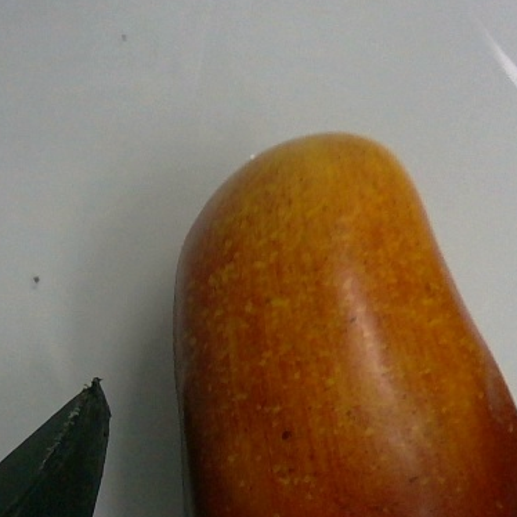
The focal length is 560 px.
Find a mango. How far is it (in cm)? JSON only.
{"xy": [349, 398], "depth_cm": 7.7}
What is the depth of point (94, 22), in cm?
15.8
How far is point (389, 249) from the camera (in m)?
0.089
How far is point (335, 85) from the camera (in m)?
0.178
